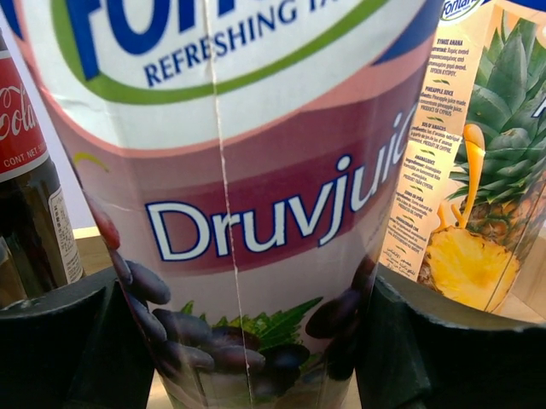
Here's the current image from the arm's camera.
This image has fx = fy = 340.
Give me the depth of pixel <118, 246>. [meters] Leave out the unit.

0.067

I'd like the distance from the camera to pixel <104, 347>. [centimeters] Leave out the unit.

8.5

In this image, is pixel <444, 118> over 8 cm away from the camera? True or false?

True

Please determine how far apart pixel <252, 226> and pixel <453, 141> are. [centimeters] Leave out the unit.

14.2

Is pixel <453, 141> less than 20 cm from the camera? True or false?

True

